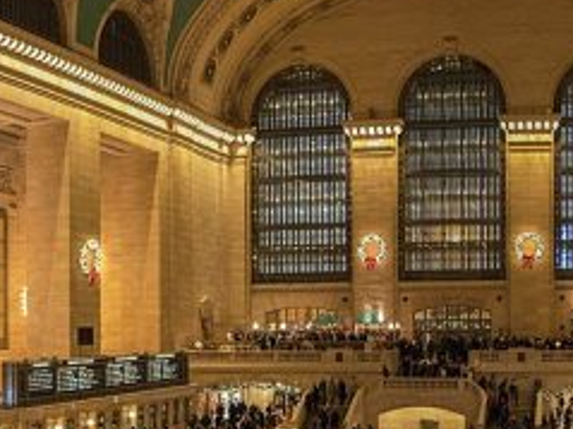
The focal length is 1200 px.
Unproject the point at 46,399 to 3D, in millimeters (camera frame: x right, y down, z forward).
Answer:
(-5409, 4285, 29195)

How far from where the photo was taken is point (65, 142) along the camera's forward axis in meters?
35.3

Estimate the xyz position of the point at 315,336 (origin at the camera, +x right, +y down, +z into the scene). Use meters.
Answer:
(1.08, 4.49, 44.61)

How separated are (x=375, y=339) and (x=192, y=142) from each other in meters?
9.54

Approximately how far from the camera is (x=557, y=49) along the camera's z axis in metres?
45.2

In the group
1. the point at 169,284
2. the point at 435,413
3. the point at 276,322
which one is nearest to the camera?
the point at 435,413

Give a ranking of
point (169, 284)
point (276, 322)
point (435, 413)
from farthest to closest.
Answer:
point (276, 322)
point (169, 284)
point (435, 413)

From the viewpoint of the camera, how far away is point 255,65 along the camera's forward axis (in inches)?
1909

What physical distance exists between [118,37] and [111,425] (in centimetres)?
1282

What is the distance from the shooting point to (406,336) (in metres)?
46.8

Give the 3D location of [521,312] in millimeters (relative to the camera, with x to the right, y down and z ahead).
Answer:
(8968, 3772, 45511)

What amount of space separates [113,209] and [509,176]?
48.5ft

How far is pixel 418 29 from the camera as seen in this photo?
46.4m

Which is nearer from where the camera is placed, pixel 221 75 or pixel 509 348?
pixel 509 348

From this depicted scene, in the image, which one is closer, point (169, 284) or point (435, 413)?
point (435, 413)

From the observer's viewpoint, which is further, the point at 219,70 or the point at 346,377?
the point at 219,70

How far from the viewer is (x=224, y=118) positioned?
1872 inches

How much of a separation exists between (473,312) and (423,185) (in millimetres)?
5428

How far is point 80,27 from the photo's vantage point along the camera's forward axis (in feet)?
118

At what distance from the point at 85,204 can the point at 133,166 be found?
5.44m

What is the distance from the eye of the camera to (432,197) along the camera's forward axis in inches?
1873

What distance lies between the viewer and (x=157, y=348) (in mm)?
40405

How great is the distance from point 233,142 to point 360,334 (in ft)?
30.0
